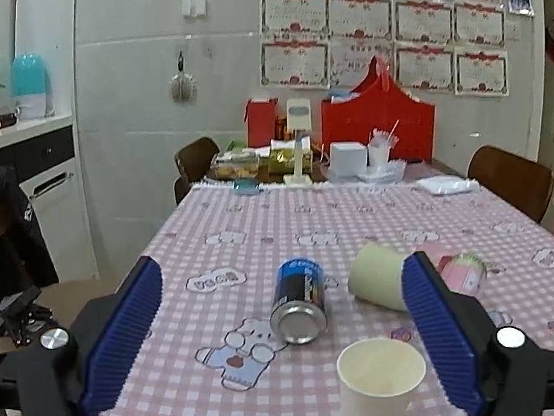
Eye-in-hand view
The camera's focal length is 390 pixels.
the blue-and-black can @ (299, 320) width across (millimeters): 59
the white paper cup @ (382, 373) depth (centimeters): 30.6
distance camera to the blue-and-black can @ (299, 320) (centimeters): 41.6
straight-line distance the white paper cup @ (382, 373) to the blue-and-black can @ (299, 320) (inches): 5.2
